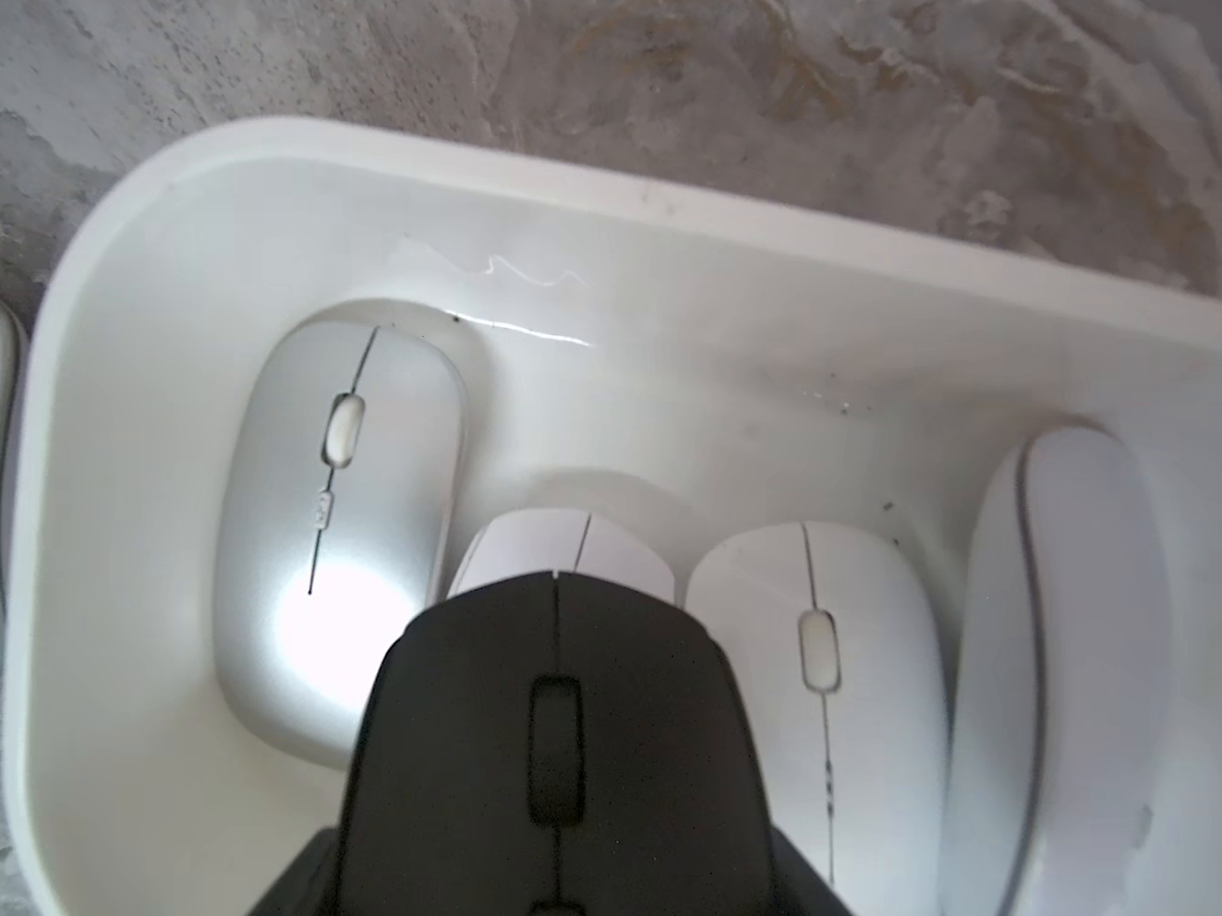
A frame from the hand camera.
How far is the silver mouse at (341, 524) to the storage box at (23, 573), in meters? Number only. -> 0.059
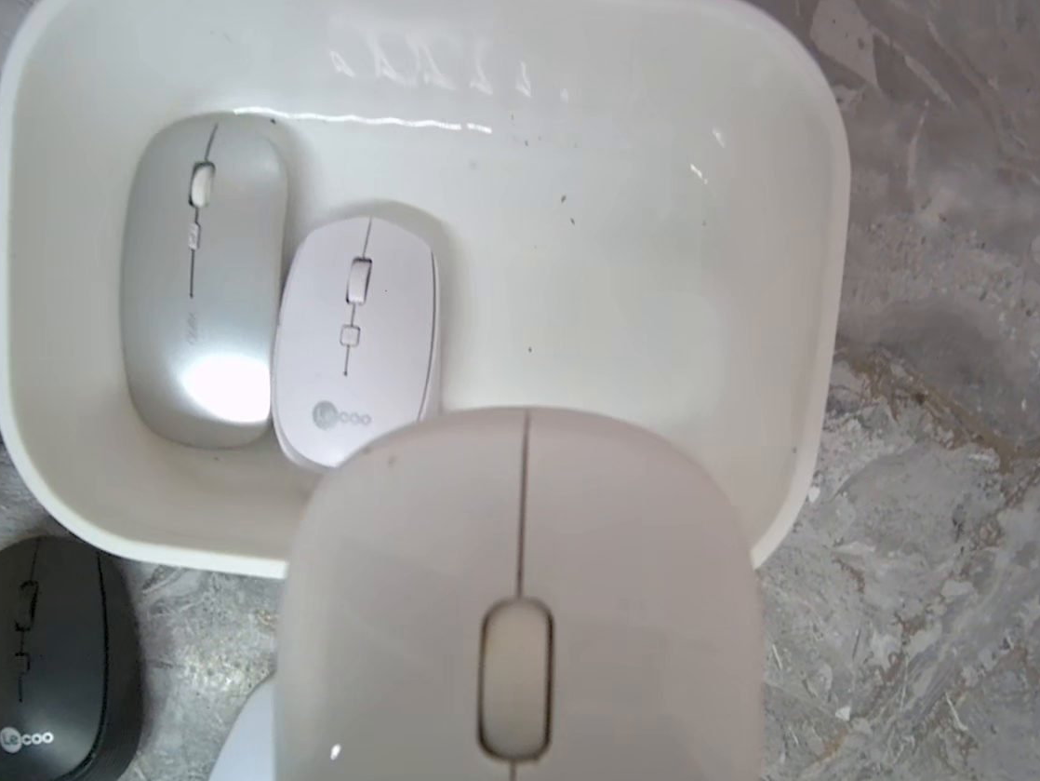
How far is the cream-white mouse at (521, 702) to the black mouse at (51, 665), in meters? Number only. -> 0.248
